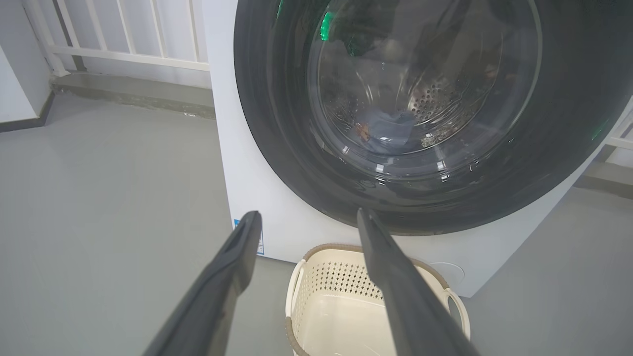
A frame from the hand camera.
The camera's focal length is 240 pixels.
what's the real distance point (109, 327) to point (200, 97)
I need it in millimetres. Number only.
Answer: 1044
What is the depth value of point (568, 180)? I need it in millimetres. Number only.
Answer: 355
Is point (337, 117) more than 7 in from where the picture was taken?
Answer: yes
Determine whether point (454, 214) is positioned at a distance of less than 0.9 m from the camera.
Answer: yes
